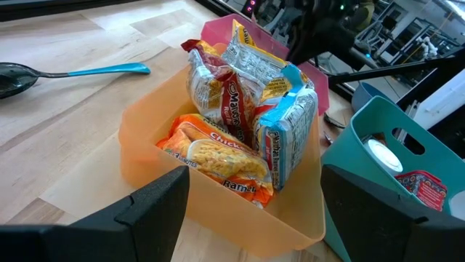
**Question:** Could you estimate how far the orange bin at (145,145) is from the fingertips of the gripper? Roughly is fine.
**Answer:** 4 in.

